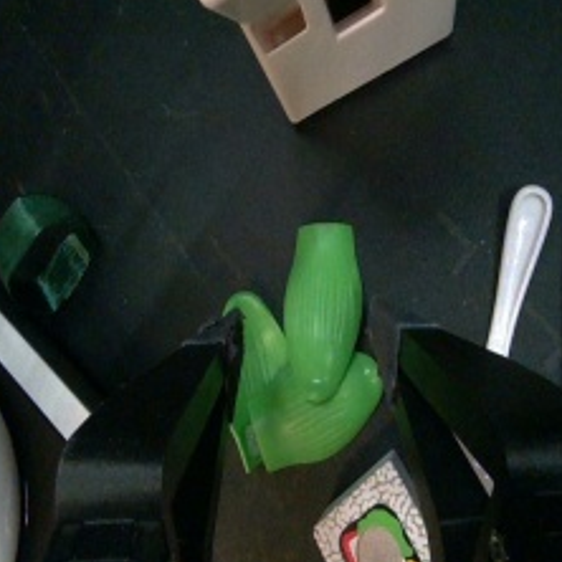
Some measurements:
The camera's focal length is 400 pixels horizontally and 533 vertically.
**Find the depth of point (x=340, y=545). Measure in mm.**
147 mm.

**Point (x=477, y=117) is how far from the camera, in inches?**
5.8 in.

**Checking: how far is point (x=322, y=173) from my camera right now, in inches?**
6.5 in.

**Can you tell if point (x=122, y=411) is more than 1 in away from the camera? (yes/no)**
Yes.

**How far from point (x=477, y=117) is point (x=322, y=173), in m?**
0.061 m.

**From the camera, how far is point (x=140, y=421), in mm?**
81 mm.

